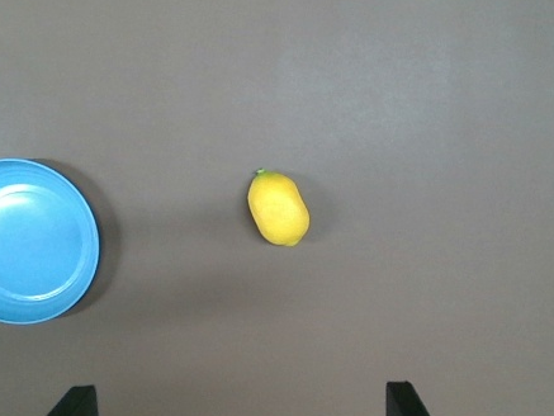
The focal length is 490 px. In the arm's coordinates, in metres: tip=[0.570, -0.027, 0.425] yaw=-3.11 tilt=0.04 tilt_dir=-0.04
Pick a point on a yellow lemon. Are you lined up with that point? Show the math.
Yellow lemon: at (278, 207)
Spot straight below the gripper: (275, 227)
Gap right in the image ≈ 0.004 m
Gap up in the image ≈ 0.022 m
Image right, in the arm's axes = (cos(yaw), sin(yaw)) = (cos(-3.11), sin(-3.11)) = (-1.000, -0.032)
Image up, in the arm's axes = (-sin(yaw), cos(yaw)) = (0.032, -1.000)
Move = gap right · image right + gap up · image up = 0.004 · (-1.000, -0.032) + 0.022 · (0.032, -1.000) = (-0.003, -0.022) m
Goal = tip + move = (0.570, -0.027) + (-0.003, -0.022) = (0.567, -0.049) m
Distance to move = √((-0.003)² + (-0.022)²) = 0.022 m
Lined up (within 0.02 m)? 0.022 ≥ 0.02, so no
